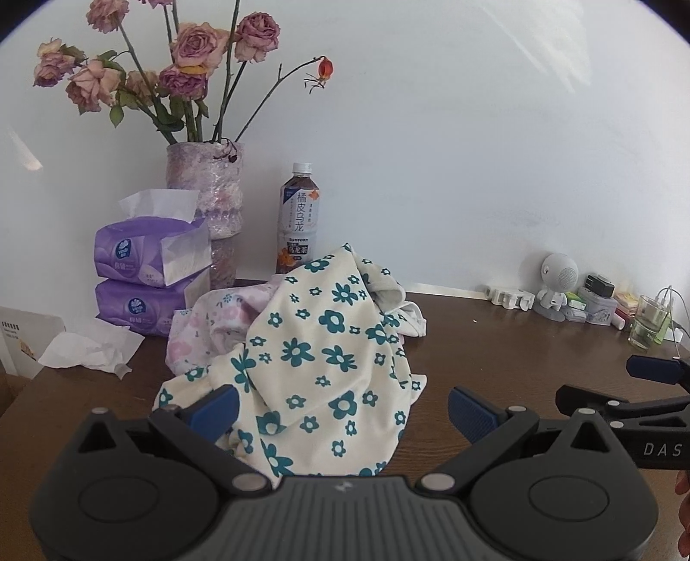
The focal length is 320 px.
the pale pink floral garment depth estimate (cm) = 30
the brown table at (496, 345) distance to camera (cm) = 45
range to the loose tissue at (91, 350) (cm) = 29
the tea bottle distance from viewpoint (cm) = 48
